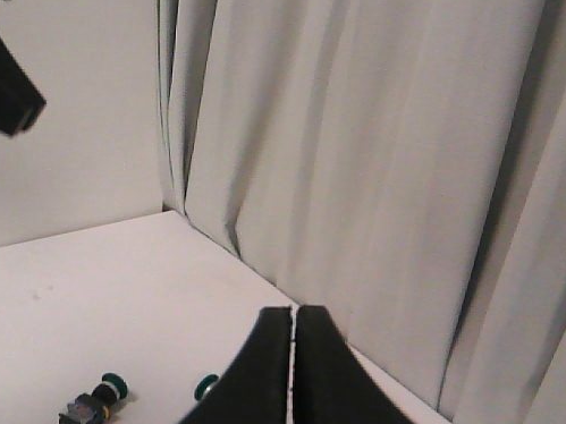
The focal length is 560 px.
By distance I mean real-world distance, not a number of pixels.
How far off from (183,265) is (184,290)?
7.2 cm

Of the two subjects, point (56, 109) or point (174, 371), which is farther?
point (56, 109)

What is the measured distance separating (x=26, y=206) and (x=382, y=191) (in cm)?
60.2

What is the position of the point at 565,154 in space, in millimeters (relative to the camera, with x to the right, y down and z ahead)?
(262, -53, 518)

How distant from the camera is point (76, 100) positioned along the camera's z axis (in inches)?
35.85

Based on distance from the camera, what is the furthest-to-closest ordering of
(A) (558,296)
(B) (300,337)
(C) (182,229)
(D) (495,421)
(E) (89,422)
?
(C) (182,229)
(D) (495,421)
(E) (89,422)
(A) (558,296)
(B) (300,337)

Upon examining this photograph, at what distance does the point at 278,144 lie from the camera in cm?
84.5

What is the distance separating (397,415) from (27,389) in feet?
2.394

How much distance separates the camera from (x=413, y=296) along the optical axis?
718 mm

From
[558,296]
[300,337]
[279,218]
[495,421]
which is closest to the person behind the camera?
[300,337]

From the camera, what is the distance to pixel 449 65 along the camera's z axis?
0.595 m

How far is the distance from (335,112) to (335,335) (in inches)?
26.23

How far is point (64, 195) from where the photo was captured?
0.983 meters

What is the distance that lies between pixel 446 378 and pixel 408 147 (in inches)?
12.15

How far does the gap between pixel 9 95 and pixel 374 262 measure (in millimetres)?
583

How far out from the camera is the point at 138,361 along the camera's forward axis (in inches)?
30.17

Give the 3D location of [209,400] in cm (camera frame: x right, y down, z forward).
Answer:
(-1.0, 2.6, 7.8)

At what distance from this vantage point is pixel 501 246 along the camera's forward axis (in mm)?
628

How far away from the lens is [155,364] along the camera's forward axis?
0.767 meters

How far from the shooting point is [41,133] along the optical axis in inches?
35.40

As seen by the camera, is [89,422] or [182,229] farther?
[182,229]

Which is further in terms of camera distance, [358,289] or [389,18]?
[358,289]

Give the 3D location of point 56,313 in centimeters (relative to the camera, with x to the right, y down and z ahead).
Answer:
(-33.1, 14.8, 82.6)
